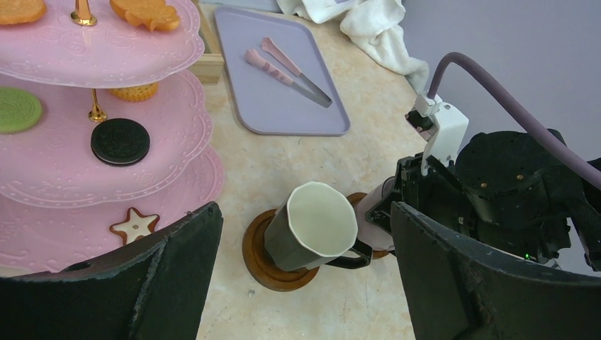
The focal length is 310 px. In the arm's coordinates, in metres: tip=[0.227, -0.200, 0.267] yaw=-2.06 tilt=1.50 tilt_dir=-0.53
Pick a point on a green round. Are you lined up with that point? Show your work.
Green round: pixel (19, 103)
Spot straight below the gripper: (210, 309)
Error right in the image ≈ -0.199 m
Error up in the image ≈ 0.121 m
Image right, in the arm's axes = (cos(yaw), sin(yaw)) = (cos(-2.06), sin(-2.06)) = (-0.470, -0.883)
Image up, in the arm's axes = (-sin(yaw), cos(yaw)) = (0.883, -0.470)
Move = error right * image right + error up * image up = -0.199 * (-0.470, -0.883) + 0.121 * (0.883, -0.470) = (0.200, 0.119) m
Goal = tip + move = (0.227, -0.200) + (0.200, 0.119) = (0.427, -0.081) m
Length of the move = sqrt(0.200^2 + 0.119^2) = 0.233 m
Lined up (within 0.02 m)? 0.233 >= 0.02, so no
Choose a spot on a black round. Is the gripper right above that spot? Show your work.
Black round: pixel (120, 136)
Spot straight below the gripper: (210, 309)
Error right in the image ≈ -0.120 m
Error up in the image ≈ 0.108 m
Image right, in the arm's axes = (cos(yaw), sin(yaw)) = (cos(-2.06), sin(-2.06)) = (-0.470, -0.883)
Image up, in the arm's axes = (-sin(yaw), cos(yaw)) = (0.883, -0.470)
Move = error right * image right + error up * image up = -0.120 * (-0.470, -0.883) + 0.108 * (0.883, -0.470) = (0.152, 0.055) m
Goal = tip + move = (0.227, -0.200) + (0.152, 0.055) = (0.379, -0.145) m
Length of the move = sqrt(0.152^2 + 0.055^2) = 0.162 m
Lined up (within 0.02 m)? 0.162 >= 0.02, so no
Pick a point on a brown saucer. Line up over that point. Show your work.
Brown saucer: pixel (278, 280)
Spot straight below the gripper: (210, 309)
Error right in the image ≈ 0.075 m
Error up in the image ≈ 0.039 m
Image right, in the arm's axes = (cos(yaw), sin(yaw)) = (cos(-2.06), sin(-2.06)) = (-0.470, -0.883)
Image up, in the arm's axes = (-sin(yaw), cos(yaw)) = (0.883, -0.470)
Move = error right * image right + error up * image up = 0.075 * (-0.470, -0.883) + 0.039 * (0.883, -0.470) = (-0.001, -0.085) m
Goal = tip + move = (0.227, -0.200) + (-0.001, -0.085) = (0.226, -0.285) m
Length of the move = sqrt((-0.001)^2 + (-0.085)^2) = 0.085 m
Lined up already (within 0.02 m)? 0.085 >= 0.02, so no
